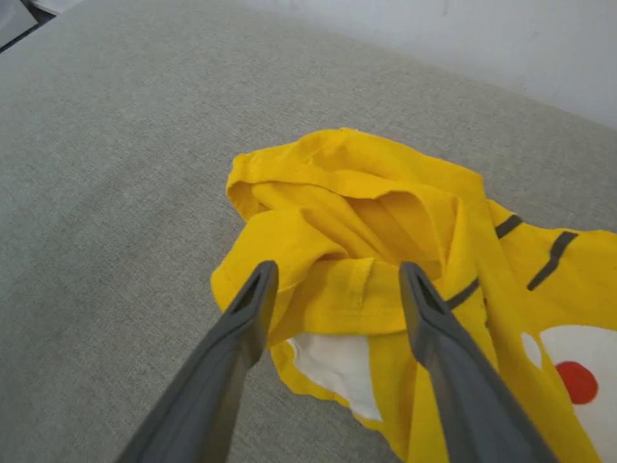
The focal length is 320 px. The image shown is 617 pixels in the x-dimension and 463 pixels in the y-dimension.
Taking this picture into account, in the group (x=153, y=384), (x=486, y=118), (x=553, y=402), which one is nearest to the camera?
(x=553, y=402)

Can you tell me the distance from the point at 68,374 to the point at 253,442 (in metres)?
0.126

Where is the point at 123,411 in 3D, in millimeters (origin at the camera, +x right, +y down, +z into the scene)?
(-103, 101, 184)

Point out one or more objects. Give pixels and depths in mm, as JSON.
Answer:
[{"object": "folded hem", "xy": [340, 302], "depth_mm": 132}]

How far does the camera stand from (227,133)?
0.264 metres

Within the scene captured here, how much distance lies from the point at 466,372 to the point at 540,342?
121 millimetres

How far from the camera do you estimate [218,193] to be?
0.235m

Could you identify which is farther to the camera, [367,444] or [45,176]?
[45,176]

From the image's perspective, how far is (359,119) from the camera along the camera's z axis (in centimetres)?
25.7

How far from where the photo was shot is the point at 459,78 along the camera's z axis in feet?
0.924

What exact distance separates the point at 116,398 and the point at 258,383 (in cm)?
8.6

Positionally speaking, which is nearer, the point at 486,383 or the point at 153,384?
the point at 486,383

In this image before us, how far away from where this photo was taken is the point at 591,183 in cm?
20.5

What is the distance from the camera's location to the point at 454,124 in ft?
0.806

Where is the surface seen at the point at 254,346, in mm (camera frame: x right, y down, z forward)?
(-14, 30, 85)

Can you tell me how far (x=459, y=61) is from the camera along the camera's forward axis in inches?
14.96

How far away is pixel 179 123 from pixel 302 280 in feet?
0.706

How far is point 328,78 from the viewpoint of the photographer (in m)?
0.294
